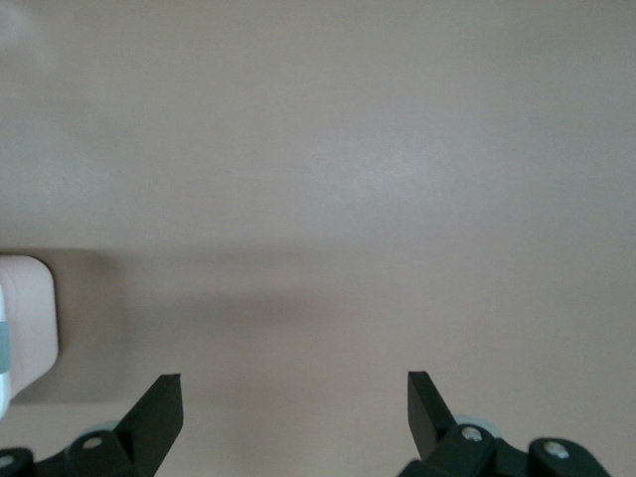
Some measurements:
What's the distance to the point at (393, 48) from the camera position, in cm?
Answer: 57.1 centimetres
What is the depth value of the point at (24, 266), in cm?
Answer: 55.3 centimetres
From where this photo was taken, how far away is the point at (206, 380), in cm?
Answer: 62.8 centimetres
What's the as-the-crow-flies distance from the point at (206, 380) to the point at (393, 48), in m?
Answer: 0.598 metres
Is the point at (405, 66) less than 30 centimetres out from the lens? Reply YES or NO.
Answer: NO
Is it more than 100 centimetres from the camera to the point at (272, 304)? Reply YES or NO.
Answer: NO
